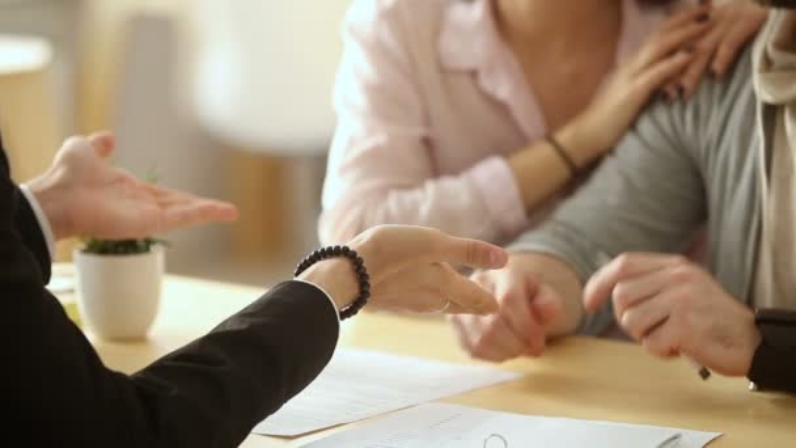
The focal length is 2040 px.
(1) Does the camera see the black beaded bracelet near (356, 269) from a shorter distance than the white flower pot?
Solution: Yes
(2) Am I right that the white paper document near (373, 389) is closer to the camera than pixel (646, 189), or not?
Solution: Yes
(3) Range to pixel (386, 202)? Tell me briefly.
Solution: About 7.6 feet from the camera.
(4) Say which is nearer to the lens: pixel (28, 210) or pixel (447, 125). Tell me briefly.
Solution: Pixel (28, 210) sits closer.
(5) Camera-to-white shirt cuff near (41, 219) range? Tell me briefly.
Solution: I'd say 6.6 feet.
